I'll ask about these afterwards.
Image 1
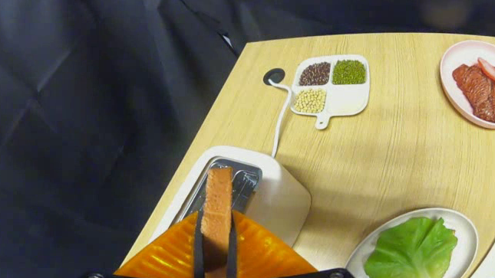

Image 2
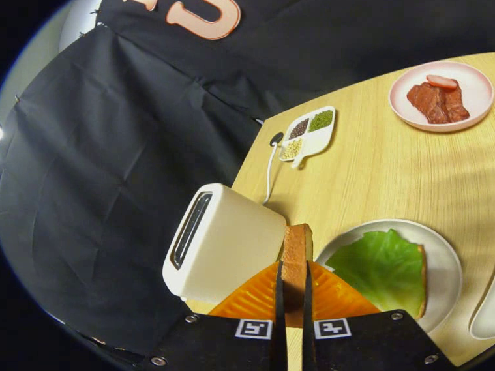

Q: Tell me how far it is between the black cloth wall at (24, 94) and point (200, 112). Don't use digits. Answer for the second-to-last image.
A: Sixty-nine centimetres.
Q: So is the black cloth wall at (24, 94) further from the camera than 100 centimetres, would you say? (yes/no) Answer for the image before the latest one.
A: No.
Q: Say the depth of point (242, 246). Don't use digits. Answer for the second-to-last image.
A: Eleven centimetres.
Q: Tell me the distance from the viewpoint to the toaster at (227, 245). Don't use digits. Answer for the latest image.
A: Thirty-one centimetres.
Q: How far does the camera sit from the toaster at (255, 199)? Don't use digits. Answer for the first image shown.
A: Twenty-six centimetres.
